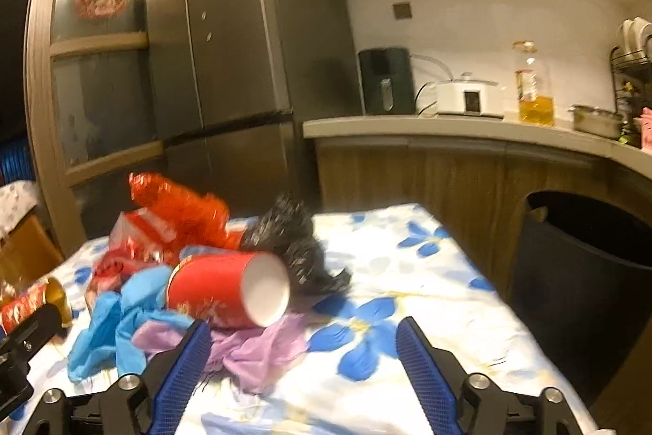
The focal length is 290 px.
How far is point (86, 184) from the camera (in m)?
0.967
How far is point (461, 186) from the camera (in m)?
0.728
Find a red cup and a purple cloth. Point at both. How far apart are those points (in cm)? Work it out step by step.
Red cup: at (234, 289), depth ≈ 18.2 cm
Purple cloth: at (257, 354), depth ≈ 17.8 cm
Offset in the image plane ≈ 4.5 cm
Depth offset = 18.2 - 17.8 = 0.4 cm
Straight-line distance = sqrt(offset in the image plane^2 + depth offset^2) = sqrt(4.5^2 + 0.4^2) = 4.5 cm
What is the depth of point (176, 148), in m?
1.148
